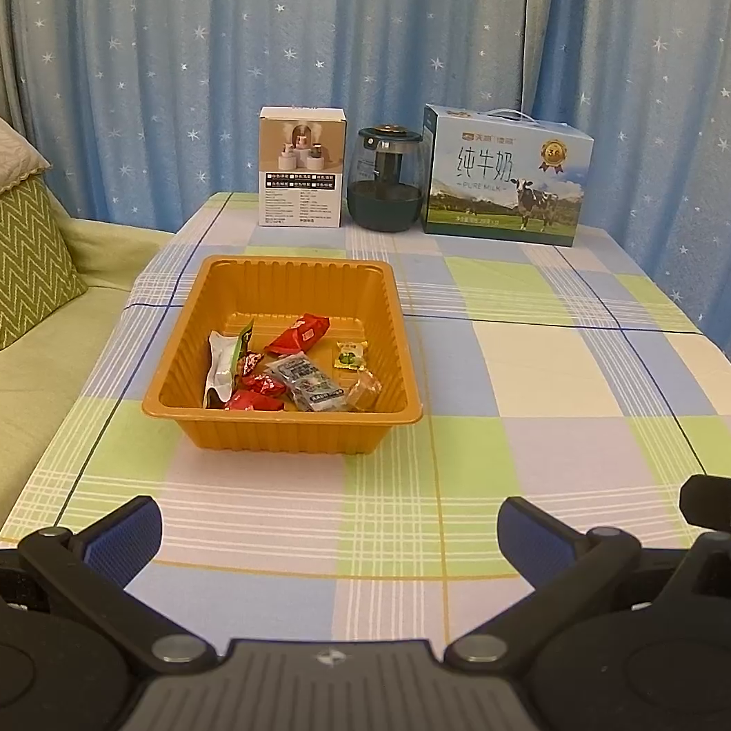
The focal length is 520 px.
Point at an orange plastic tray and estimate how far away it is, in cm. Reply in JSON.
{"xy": [272, 292], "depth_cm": 59.1}
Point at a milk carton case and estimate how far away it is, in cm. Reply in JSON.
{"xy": [509, 174], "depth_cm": 76.0}
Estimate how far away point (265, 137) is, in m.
0.73
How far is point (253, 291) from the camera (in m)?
0.59
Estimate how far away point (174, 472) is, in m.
0.41
